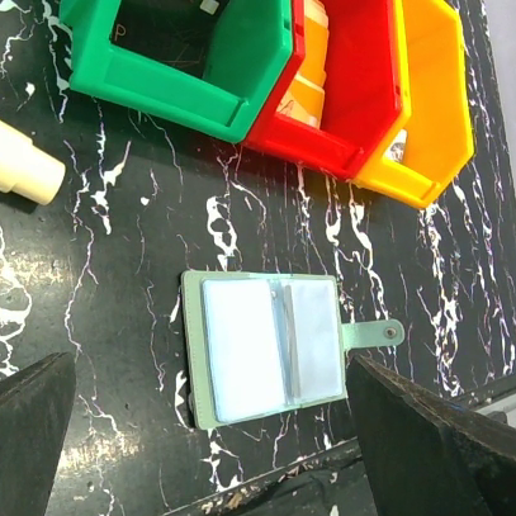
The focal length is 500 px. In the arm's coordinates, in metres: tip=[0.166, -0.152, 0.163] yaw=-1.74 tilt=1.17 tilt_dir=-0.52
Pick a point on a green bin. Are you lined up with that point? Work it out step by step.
Green bin: at (218, 104)
Spot straight below the gripper: (32, 378)
Error right in the image: about 0.089 m
Error up in the image: about 0.173 m
Image right, in the arm's axes = (cos(yaw), sin(yaw)) = (cos(-1.74), sin(-1.74)) = (-0.168, -0.986)
Image up, in the arm's axes = (-sin(yaw), cos(yaw)) = (0.986, -0.168)
Move = error right * image right + error up * image up = 0.089 * (-0.168, -0.986) + 0.173 * (0.986, -0.168) = (0.156, -0.117) m
Goal = tip + move = (0.166, -0.152) + (0.156, -0.117) = (0.322, -0.269) m
Length of the move = sqrt(0.156^2 + (-0.117)^2) = 0.195 m
Lined up (within 0.02 m)? 0.195 >= 0.02, so no
